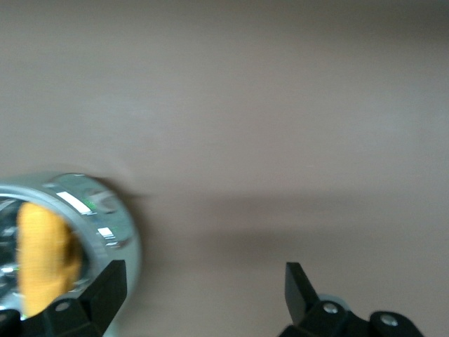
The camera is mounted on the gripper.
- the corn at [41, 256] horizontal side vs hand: Left
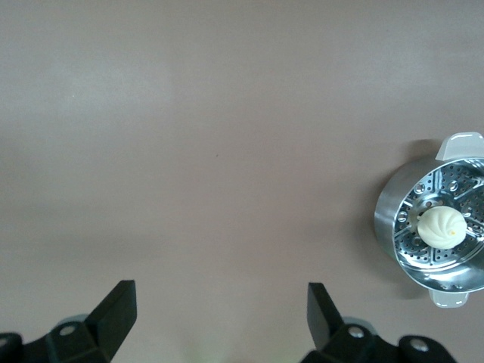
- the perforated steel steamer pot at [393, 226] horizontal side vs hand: Right
